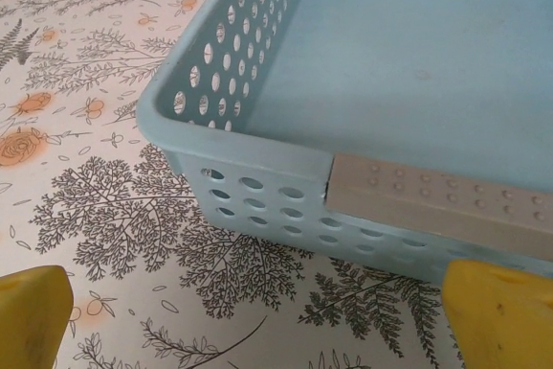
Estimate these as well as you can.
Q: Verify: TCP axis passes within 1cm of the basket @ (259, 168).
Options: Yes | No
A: No
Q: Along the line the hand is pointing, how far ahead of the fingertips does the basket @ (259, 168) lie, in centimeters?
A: 2.1cm
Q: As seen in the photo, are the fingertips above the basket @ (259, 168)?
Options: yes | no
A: no
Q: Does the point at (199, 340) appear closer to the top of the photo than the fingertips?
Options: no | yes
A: no
